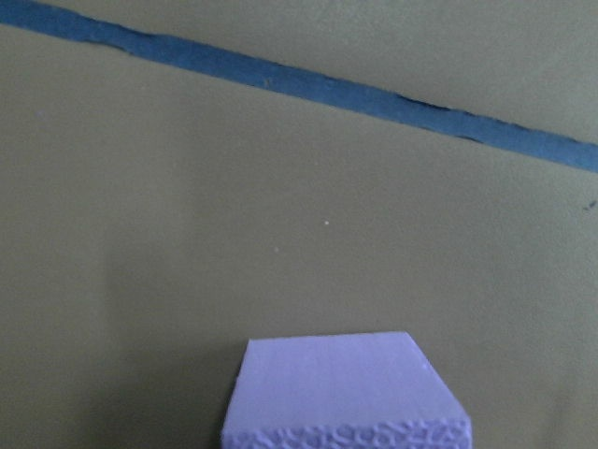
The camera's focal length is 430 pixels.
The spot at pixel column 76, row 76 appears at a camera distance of 15.1 cm.
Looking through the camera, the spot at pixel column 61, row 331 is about 15.8 cm away.
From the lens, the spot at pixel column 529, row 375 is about 17.0 cm away.
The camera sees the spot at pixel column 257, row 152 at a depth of 15.7 cm.
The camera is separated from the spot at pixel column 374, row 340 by 15.6 cm.
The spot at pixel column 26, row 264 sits 15.6 cm from the camera.
